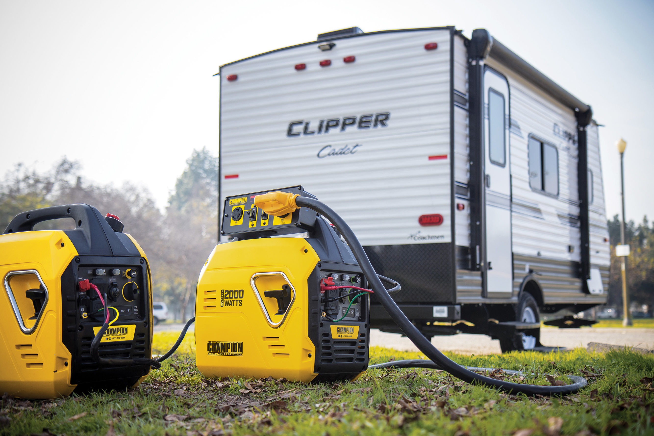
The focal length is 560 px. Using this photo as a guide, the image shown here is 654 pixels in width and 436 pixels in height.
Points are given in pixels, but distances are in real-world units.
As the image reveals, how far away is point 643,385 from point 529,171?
457 centimetres

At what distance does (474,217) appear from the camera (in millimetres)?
6254

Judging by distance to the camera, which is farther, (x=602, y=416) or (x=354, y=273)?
(x=354, y=273)

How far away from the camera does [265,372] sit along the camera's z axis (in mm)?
3910

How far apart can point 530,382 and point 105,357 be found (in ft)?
9.43

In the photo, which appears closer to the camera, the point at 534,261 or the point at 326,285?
the point at 326,285

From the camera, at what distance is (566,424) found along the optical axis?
243cm

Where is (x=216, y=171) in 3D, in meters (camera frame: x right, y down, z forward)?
(-13.76, -5.72, 69.12)

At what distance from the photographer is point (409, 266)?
6.00 m

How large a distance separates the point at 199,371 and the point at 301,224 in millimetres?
1621

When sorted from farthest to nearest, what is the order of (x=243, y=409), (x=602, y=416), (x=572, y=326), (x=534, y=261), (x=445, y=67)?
(x=572, y=326), (x=534, y=261), (x=445, y=67), (x=243, y=409), (x=602, y=416)

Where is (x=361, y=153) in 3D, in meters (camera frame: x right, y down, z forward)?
(0.40, -0.73, 6.36)

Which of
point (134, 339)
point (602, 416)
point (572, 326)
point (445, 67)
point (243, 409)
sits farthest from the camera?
point (572, 326)

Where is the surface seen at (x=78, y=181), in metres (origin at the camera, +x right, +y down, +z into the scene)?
(-12.01, -1.74, 26.94)

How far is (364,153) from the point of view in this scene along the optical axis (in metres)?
6.34

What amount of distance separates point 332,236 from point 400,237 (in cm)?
216

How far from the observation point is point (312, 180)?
659 centimetres

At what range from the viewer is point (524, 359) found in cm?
527

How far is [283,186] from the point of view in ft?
22.2

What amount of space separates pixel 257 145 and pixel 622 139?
1575 centimetres

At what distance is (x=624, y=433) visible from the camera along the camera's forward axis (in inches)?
91.4

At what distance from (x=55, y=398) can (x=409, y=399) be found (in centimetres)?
218

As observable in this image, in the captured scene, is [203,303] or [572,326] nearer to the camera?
[203,303]
